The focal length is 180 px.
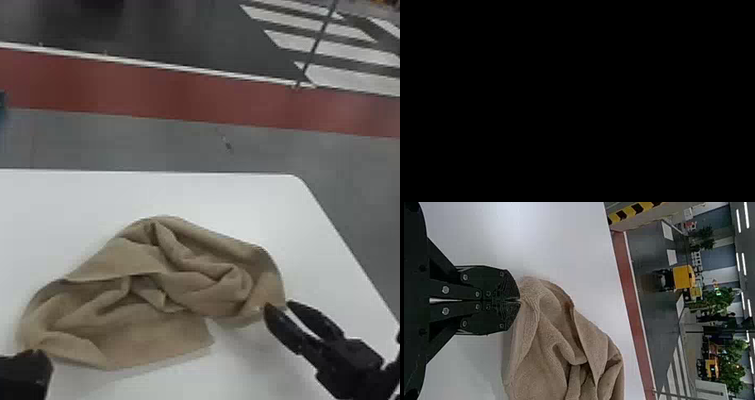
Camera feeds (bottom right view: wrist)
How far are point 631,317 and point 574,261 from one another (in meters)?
2.584

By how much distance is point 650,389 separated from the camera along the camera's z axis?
310.5 cm

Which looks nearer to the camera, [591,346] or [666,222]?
[591,346]

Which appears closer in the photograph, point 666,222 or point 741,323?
point 741,323

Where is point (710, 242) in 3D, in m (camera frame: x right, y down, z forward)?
(8.494, -3.735, 11.495)

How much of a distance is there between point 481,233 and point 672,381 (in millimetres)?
5202

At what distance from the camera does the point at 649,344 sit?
11.092 feet

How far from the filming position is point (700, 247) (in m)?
11.818

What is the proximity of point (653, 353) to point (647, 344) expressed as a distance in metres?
0.382

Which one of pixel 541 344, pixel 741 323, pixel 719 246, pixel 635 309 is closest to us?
pixel 541 344

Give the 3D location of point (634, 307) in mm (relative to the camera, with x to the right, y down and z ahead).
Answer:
(914, 117, 2983)

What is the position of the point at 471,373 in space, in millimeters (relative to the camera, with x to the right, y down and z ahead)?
(-145, 98, 237)

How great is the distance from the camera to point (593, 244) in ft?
1.612

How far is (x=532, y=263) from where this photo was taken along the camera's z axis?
0.327 meters

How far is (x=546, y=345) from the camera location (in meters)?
0.292

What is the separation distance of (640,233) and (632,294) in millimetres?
1566

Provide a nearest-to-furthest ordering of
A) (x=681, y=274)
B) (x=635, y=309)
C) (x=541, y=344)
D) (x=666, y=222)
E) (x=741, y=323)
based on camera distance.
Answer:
(x=541, y=344), (x=635, y=309), (x=681, y=274), (x=741, y=323), (x=666, y=222)

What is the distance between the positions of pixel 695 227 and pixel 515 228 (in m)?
14.571

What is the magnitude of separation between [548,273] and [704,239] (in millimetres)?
14549

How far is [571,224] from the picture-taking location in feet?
1.411

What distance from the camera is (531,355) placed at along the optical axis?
0.936 ft

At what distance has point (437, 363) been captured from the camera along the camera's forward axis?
211 mm

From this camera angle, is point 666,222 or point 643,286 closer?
point 643,286
